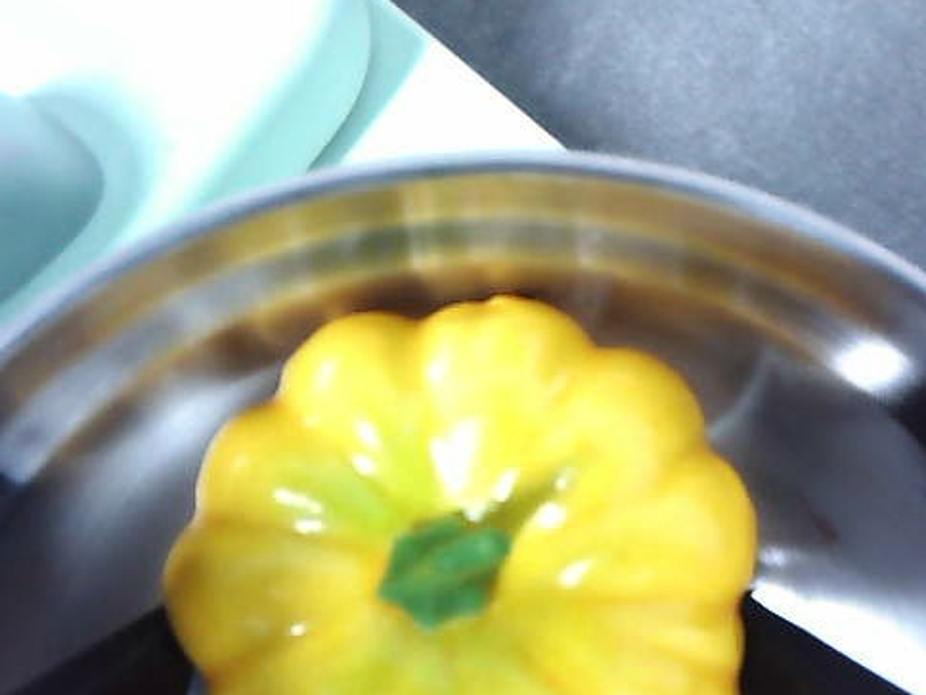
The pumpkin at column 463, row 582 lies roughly 2 centimeters from the fingertips.
